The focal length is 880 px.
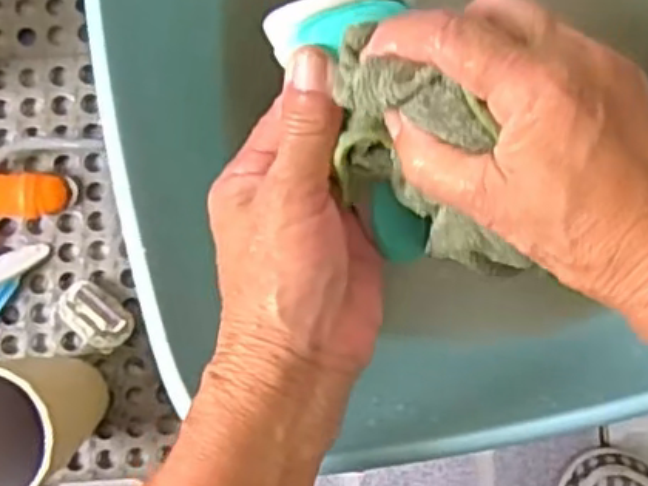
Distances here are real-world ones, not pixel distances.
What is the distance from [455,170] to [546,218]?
0.129 feet

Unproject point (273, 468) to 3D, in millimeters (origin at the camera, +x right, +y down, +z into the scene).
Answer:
(-17, 80, 325)

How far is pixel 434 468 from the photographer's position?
49.7 centimetres

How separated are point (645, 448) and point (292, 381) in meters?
0.261

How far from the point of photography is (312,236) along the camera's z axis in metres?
0.326

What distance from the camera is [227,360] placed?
33.0 cm

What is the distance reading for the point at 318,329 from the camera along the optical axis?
0.330 metres

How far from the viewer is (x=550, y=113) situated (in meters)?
0.279

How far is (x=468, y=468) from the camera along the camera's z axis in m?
0.496

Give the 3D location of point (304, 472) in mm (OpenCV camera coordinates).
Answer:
(-6, 85, 336)

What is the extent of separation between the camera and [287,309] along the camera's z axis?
0.325 meters

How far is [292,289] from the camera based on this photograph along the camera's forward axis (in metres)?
0.325

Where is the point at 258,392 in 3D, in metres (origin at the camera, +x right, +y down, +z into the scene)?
(-0.022, 0.053, 0.321)

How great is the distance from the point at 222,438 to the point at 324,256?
72 mm

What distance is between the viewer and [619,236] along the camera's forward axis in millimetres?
282

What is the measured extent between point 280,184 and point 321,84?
1.61 inches

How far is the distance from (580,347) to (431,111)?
0.187m
